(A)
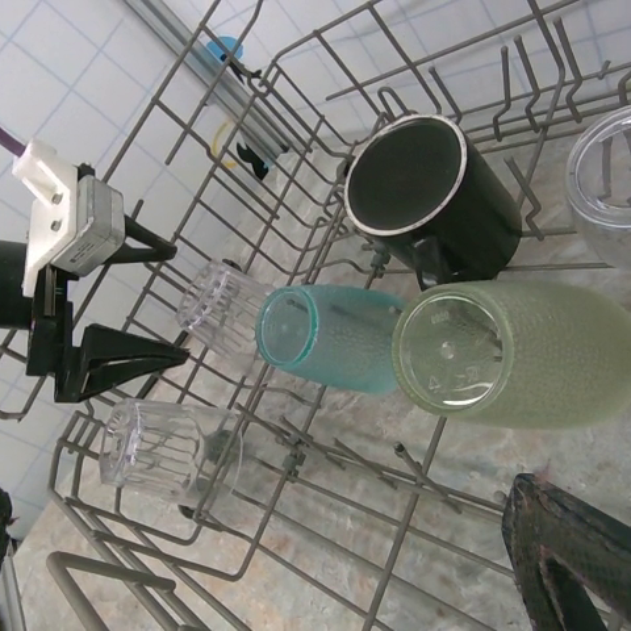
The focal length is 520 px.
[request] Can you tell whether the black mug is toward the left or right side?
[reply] right
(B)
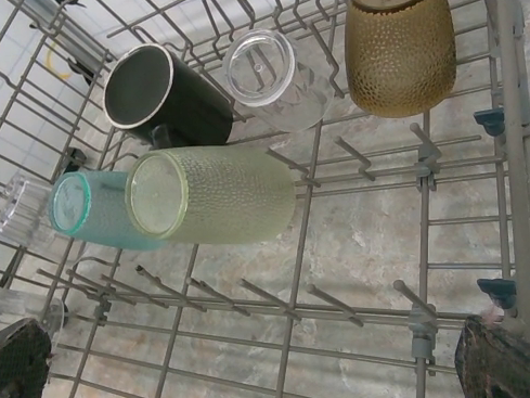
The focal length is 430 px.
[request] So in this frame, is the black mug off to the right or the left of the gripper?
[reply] left
